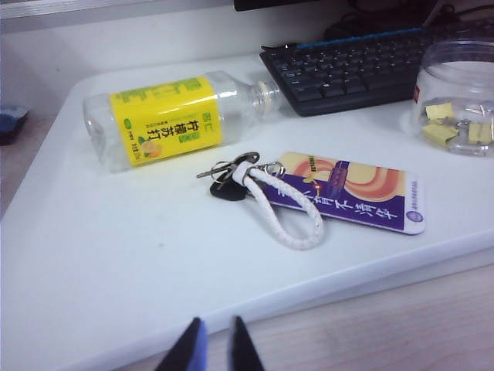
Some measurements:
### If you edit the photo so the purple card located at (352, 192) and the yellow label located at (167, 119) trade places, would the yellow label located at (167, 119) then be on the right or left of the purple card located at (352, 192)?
Right

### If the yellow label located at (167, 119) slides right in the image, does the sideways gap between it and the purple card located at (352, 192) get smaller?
Yes

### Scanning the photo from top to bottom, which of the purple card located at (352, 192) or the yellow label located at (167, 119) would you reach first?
The yellow label

